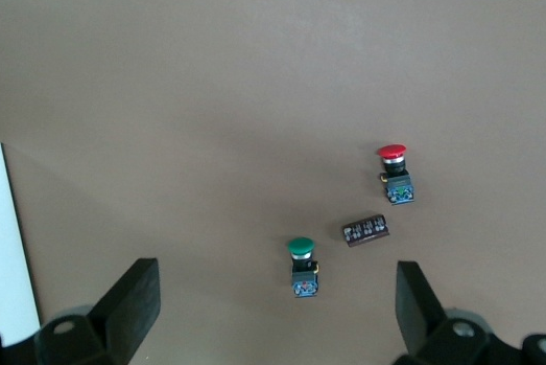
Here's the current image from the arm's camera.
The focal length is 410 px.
In this image, how far are the gripper's fingertips from the green button at 302,245? In mm, please. Answer in JSON.
Answer:
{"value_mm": 431}
Lateral shift needed to align the end effector with the red button at 393,151? In mm, please. Answer in JSON. Positive means right.
Answer:
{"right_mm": 131}
Going 170 millimetres along the direction the fingers point: short of the red button at 393,151 still? Answer in JSON.
Answer:
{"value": true}
